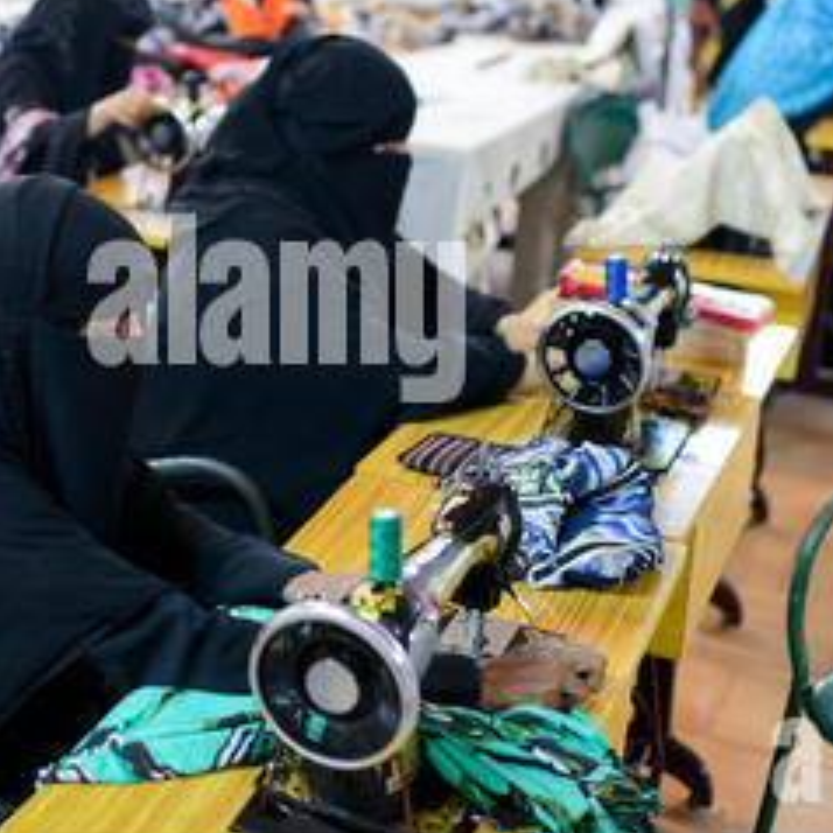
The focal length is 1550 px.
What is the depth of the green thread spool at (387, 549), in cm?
139.2
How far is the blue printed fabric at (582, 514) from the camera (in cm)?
202.3
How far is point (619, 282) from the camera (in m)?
2.285
